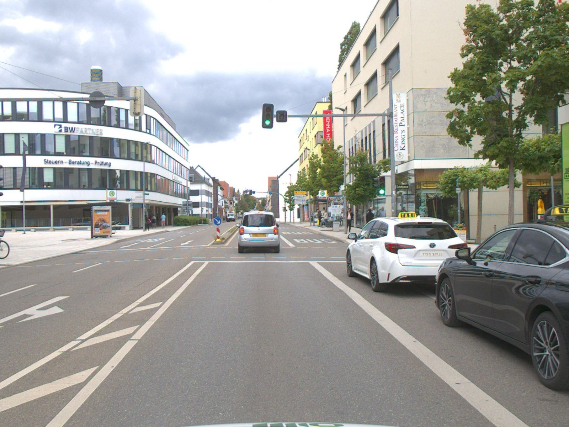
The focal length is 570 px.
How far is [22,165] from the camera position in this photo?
210 feet

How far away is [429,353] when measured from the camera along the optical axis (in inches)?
245

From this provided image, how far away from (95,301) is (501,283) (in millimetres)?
6972

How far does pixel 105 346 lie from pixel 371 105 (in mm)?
38537

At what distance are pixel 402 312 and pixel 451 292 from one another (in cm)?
114

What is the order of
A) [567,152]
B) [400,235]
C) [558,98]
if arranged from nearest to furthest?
[400,235] → [558,98] → [567,152]

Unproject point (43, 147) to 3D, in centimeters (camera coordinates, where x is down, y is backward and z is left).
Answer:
(-724, -6487, 2756)

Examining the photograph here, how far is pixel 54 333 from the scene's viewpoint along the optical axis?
291 inches

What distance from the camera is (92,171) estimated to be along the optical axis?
67.8 m

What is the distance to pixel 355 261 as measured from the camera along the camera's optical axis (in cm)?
1375

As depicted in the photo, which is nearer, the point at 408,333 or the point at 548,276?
the point at 548,276

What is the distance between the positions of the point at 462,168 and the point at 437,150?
5.35 feet

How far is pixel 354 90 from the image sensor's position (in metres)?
49.9

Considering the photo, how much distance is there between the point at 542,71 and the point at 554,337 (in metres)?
8.98

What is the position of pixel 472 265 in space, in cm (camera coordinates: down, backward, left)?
(62, -722, -234)

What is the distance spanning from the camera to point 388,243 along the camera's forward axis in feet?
36.4

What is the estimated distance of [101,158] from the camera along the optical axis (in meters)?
68.5

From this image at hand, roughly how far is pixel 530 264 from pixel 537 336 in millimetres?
751

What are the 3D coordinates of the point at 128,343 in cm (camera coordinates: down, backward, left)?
(144, -666, 182)

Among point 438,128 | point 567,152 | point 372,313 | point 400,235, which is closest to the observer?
point 372,313

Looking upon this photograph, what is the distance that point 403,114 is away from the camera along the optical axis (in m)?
32.4

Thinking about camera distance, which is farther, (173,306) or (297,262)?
(297,262)

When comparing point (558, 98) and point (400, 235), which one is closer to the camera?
point (400, 235)
